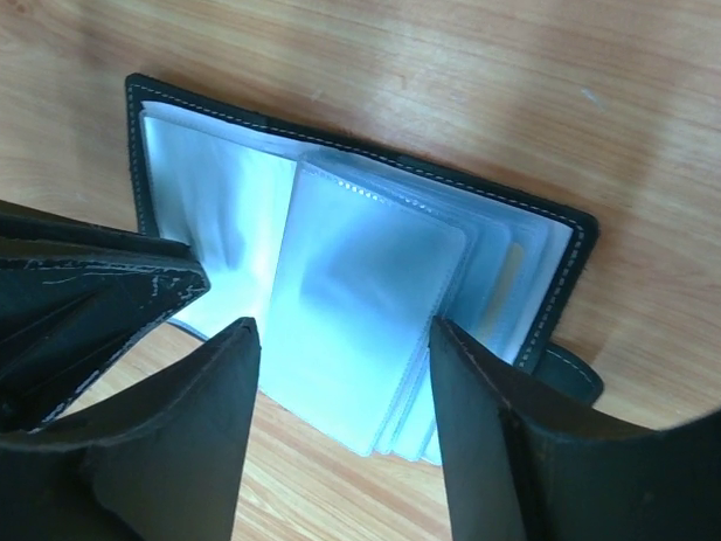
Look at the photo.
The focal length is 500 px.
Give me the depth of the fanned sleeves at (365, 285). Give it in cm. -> 15.3
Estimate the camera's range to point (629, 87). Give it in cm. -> 12.1
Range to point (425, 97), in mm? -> 140
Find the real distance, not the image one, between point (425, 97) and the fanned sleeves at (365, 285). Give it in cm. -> 5.7
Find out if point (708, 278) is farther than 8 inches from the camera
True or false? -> False
